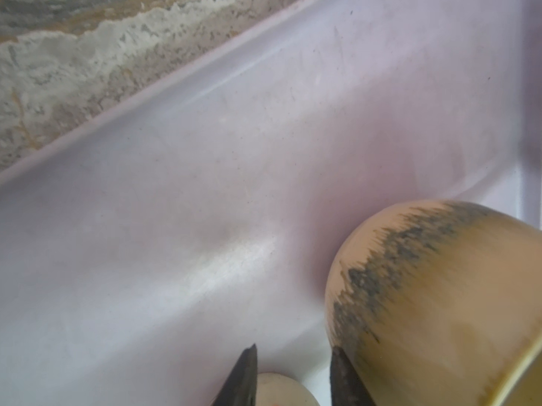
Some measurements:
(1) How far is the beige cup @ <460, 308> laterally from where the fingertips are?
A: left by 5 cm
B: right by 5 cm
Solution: B
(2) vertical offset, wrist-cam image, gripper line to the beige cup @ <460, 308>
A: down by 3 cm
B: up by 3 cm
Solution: B
